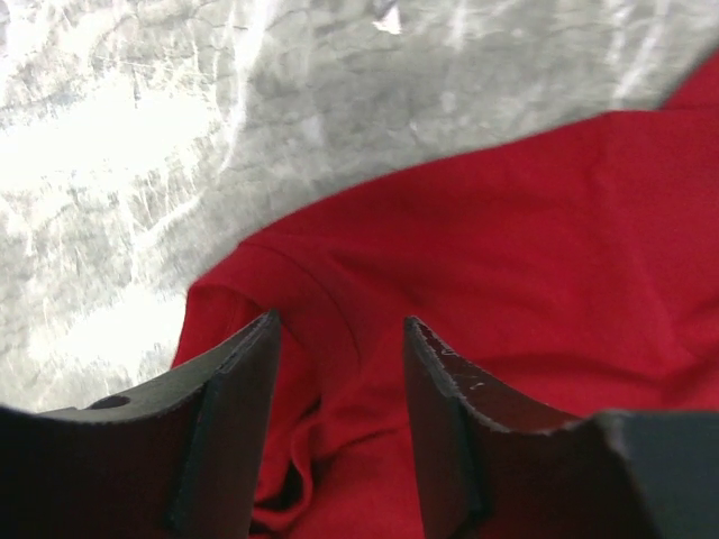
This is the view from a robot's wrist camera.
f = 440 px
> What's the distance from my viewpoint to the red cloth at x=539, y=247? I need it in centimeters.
About 19.1 cm
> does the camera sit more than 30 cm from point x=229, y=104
No
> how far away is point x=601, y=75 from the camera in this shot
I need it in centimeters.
About 18.0 cm
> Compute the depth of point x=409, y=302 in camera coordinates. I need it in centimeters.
About 18.5 cm
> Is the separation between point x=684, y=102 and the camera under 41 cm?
Yes
